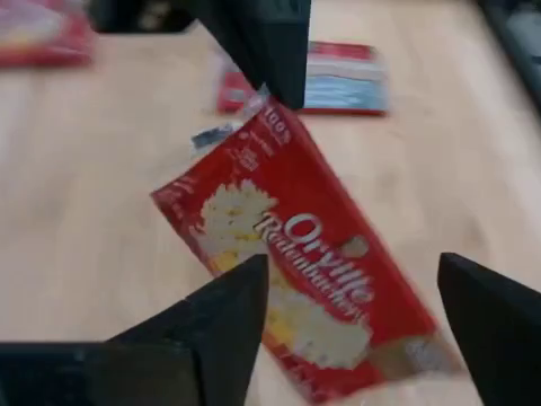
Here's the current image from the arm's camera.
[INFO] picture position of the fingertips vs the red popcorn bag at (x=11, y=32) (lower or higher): lower
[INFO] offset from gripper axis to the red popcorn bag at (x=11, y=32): 28.4 cm left / 8.6 cm up
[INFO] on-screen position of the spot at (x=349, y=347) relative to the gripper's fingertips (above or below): below
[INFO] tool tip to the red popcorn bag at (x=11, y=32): 39.7 cm
